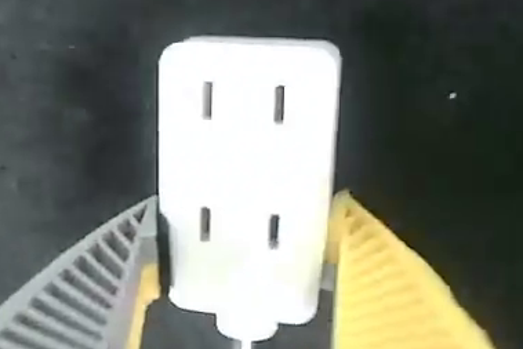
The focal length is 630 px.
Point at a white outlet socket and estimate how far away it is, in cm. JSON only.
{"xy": [251, 174], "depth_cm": 10.7}
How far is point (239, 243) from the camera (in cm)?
10.9
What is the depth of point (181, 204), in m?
0.11
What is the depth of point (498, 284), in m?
0.12
